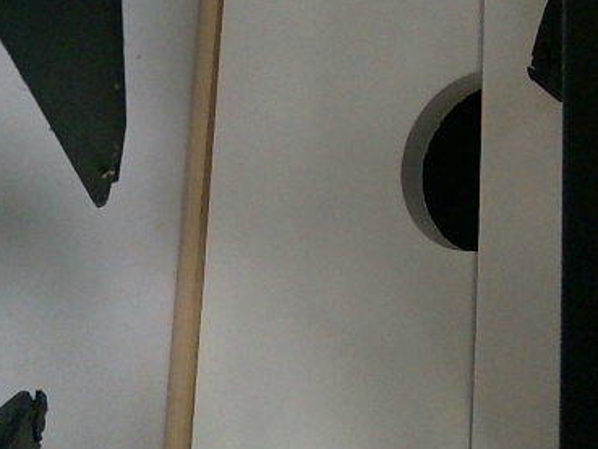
Operator: How far away does pixel 73,436 sit from the point where this was shot?
A. 119 mm
B. 340 mm
C. 201 mm
D. 576 mm
Robot: C
Operator: Pixel 438,65: more than 300 mm from the lens or not?
A. No
B. Yes
Robot: A
Operator: Along the viewing direction, how far away is pixel 85,243?
A. 44 mm
B. 96 mm
C. 458 mm
D. 210 mm
Robot: D
Operator: Estimate the depth separation of pixel 234,59 relative to pixel 449,250.
A. 78 mm
B. 163 mm
Robot: A
Operator: Check whether the distance from the camera to pixel 286,261 exceeds 80 mm.
A. Yes
B. No
Robot: A
Operator: What's the z-distance of pixel 153,230 from the camera?
A. 386 mm
B. 229 mm
Robot: B
Operator: What's the as-the-crow-flies distance from pixel 286,261 to pixel 449,250?
A. 56 mm
B. 38 mm
Robot: A
